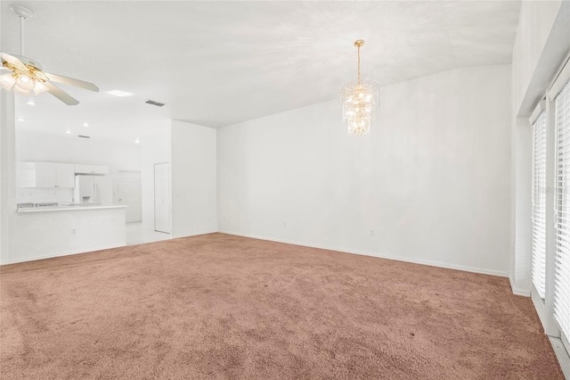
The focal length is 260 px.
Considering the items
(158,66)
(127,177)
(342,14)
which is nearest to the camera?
(342,14)

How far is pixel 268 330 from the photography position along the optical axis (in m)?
2.38

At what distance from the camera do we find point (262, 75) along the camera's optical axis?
434 cm

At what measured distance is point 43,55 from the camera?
11.5 ft

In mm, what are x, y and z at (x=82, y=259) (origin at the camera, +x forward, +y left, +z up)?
(4887, 3769, -1284)

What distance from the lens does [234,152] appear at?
759cm

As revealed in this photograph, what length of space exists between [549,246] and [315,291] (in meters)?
2.29

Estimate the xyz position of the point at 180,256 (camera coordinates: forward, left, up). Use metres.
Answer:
(5.07, 2.02, -1.28)

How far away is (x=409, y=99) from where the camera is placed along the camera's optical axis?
15.1 ft

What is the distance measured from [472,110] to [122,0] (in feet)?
15.6

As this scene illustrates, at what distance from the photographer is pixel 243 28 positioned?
10.0 feet

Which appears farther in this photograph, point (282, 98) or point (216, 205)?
point (216, 205)

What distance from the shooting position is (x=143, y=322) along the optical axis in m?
2.53

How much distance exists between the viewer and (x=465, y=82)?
4.10 m

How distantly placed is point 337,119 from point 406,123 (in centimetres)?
140

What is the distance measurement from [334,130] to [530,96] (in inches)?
128

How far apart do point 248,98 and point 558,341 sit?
5.50m

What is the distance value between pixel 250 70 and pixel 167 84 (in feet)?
5.24

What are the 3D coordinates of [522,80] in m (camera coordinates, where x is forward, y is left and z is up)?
(2.76, -2.50, 1.15)

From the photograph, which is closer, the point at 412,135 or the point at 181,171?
the point at 412,135

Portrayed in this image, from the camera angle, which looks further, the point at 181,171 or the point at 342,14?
the point at 181,171

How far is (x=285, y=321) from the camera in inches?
99.9

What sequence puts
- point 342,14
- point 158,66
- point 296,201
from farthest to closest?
point 296,201
point 158,66
point 342,14
